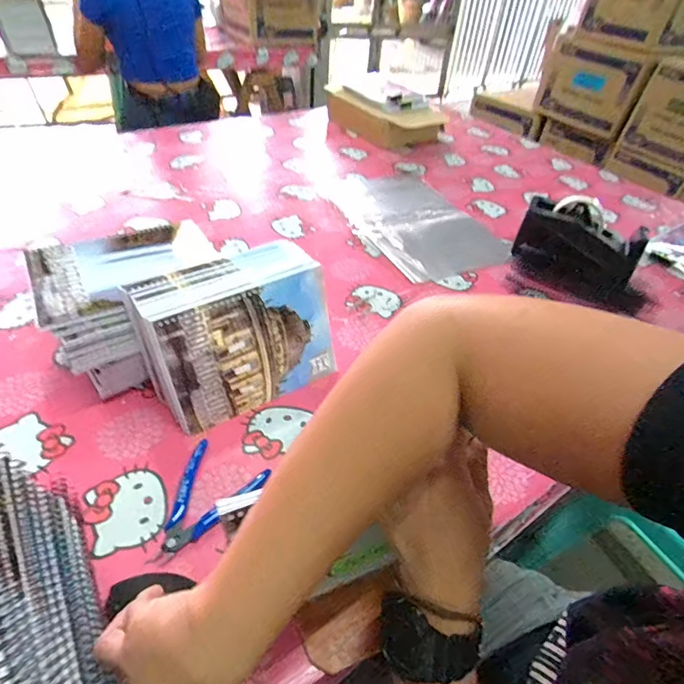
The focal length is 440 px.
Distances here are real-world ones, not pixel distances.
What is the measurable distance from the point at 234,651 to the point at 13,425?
1.292 ft

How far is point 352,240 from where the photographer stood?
0.81m

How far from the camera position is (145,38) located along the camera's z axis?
152.4 centimetres

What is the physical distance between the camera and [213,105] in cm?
171.7

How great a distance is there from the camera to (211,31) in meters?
2.16

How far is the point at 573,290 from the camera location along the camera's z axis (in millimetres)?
786

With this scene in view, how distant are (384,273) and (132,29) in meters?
1.45

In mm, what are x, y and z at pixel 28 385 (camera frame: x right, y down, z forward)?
(-376, 53, 524)

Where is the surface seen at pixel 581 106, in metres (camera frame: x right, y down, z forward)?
(1.118, -1.095, 2.035)

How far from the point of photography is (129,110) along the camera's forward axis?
1.63 metres

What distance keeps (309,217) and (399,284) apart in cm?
26.6

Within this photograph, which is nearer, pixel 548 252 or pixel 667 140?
pixel 548 252

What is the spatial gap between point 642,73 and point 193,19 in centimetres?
171.0

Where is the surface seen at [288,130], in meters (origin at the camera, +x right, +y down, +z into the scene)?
(-0.150, -0.591, 1.221)

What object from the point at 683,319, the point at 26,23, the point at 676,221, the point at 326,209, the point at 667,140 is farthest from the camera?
the point at 667,140

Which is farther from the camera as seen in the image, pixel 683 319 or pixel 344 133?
pixel 344 133

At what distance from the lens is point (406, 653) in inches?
10.89

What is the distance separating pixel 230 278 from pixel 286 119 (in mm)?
1019

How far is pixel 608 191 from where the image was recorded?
1.12 meters

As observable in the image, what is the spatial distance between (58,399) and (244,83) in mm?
2064

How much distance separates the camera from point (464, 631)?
0.886 feet

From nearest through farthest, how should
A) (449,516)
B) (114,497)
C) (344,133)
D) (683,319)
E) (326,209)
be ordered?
(449,516)
(114,497)
(683,319)
(326,209)
(344,133)

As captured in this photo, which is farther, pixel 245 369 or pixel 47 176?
pixel 47 176
